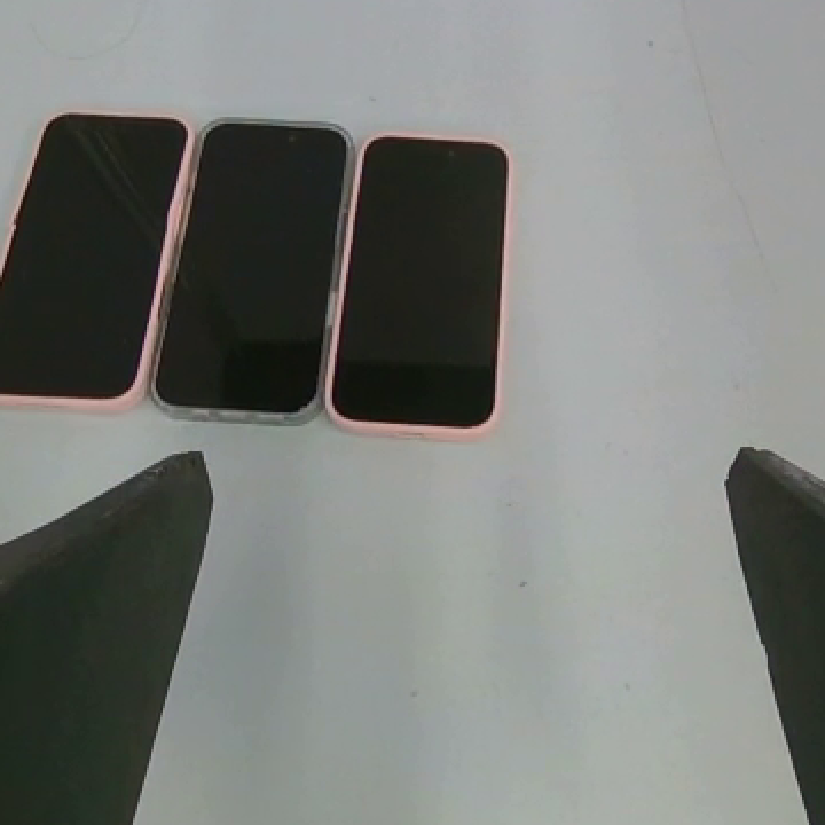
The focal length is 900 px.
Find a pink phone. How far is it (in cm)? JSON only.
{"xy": [67, 340], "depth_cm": 38.3}
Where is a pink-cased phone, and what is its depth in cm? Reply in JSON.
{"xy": [338, 418], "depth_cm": 37.6}
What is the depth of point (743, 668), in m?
0.352
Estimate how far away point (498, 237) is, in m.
0.416
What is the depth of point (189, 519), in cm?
14.0
